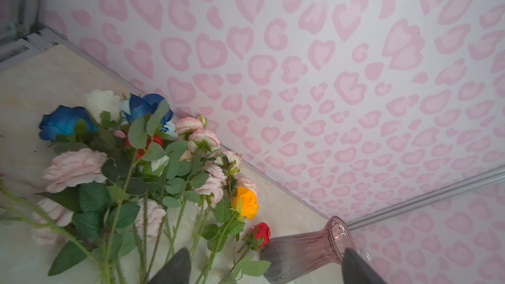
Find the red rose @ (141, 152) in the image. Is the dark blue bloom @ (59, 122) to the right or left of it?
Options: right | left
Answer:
left
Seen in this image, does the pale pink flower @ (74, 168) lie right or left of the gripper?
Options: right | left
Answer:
left
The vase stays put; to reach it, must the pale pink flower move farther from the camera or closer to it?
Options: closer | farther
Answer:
farther
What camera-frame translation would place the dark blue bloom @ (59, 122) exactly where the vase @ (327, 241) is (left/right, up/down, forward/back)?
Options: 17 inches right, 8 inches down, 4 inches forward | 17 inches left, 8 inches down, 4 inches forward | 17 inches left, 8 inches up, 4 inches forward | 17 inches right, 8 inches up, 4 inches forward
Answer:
17 inches right, 8 inches down, 4 inches forward
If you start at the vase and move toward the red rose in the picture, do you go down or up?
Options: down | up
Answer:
up
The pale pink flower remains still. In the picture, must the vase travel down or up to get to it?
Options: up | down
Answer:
up
